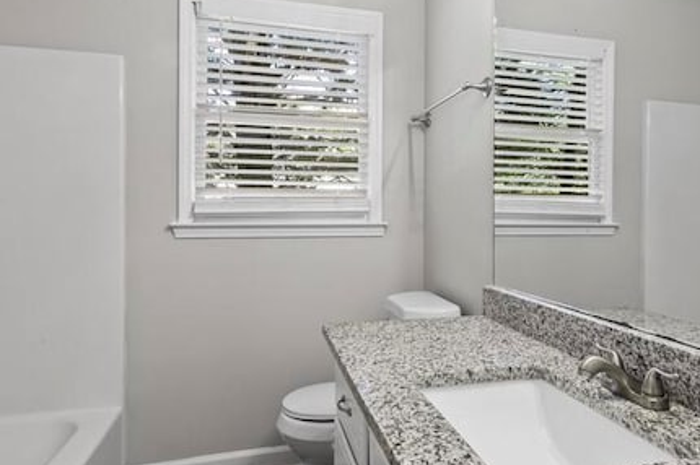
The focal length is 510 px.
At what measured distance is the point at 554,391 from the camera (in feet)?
3.63

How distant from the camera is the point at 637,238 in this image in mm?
1124

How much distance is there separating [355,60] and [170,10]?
0.82m

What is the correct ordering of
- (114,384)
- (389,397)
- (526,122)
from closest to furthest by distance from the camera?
(389,397), (526,122), (114,384)

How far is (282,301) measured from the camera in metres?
2.42

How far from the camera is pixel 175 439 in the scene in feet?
7.75

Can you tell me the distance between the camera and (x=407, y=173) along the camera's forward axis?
2.49 metres

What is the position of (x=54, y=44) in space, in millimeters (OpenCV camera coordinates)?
(-1188, -771, 2239)

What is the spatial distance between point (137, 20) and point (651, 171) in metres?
2.12

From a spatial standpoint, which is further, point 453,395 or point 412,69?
point 412,69

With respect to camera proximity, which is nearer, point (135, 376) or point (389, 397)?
point (389, 397)

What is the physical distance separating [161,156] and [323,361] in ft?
3.84

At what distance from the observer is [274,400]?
2.43m

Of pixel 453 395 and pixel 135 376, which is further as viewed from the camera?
pixel 135 376

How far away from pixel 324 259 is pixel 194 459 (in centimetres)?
103

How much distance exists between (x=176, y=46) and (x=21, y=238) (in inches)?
39.0

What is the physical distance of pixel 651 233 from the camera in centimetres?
108

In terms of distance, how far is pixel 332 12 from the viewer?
2388mm

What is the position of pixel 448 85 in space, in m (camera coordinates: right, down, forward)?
(0.44, -0.65, 2.18)

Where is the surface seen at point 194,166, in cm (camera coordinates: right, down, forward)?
(-67, -29, 234)

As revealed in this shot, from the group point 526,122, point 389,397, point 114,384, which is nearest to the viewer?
point 389,397

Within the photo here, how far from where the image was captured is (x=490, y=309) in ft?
5.74

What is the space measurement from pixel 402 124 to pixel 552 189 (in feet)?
3.84
